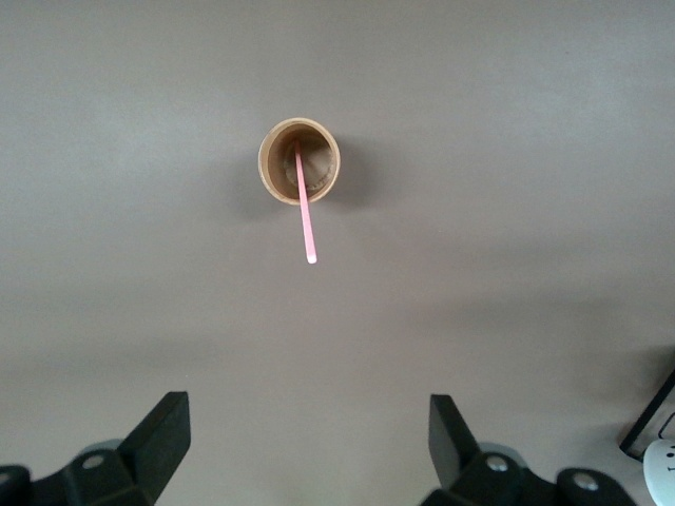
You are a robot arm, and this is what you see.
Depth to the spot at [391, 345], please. It's about 567 mm away.
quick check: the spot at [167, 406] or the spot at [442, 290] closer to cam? The spot at [167, 406] is closer.
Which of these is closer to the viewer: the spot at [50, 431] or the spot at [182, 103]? That would be the spot at [182, 103].
